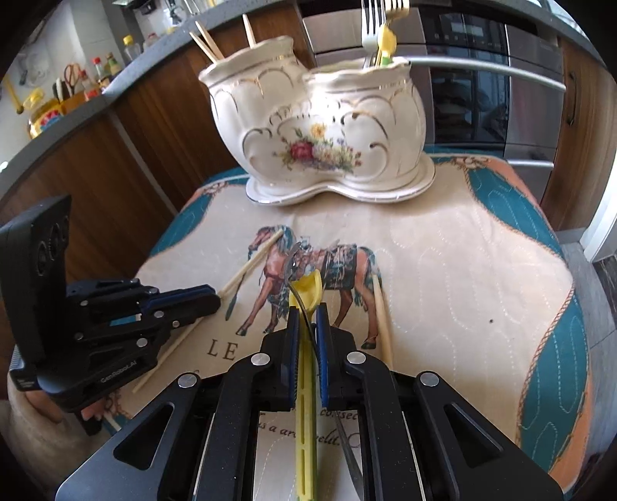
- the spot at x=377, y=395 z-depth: 59 millimetres.
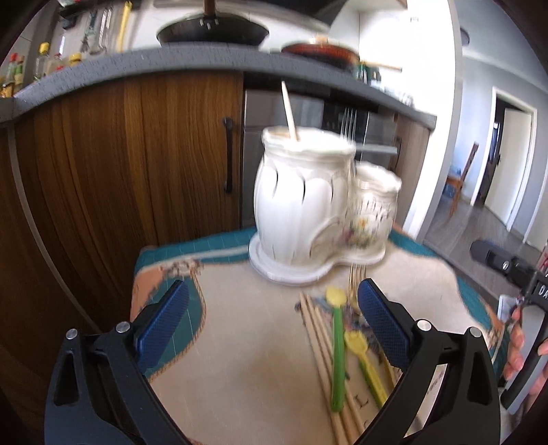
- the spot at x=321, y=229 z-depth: 175 millimetres.
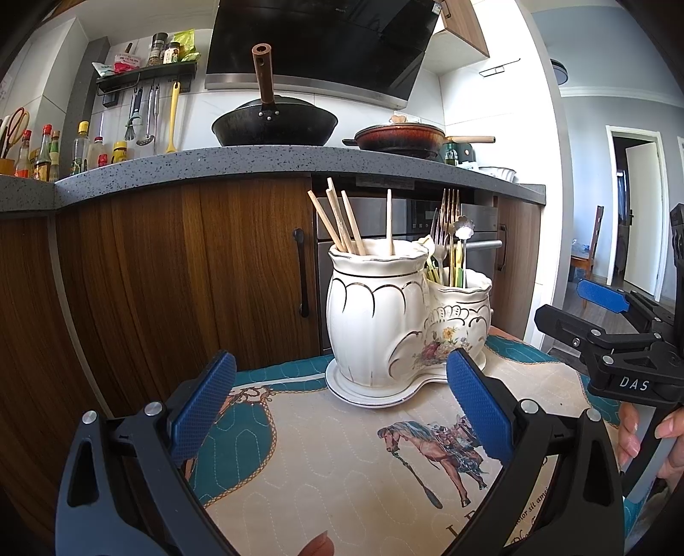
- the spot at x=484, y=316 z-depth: 223 millimetres.
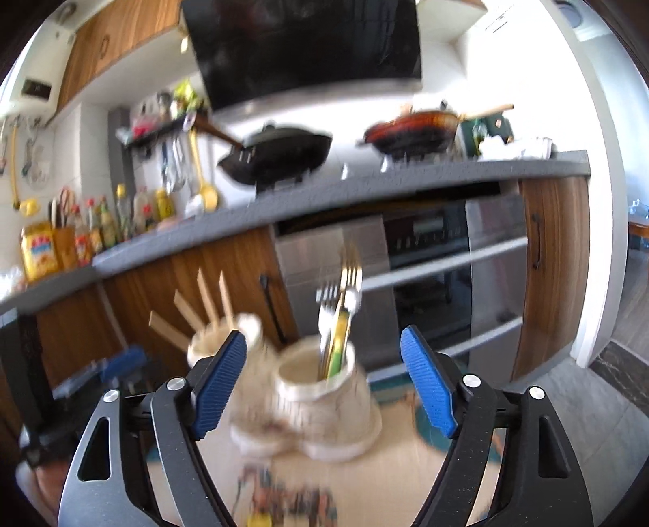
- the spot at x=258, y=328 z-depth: 236 millimetres.
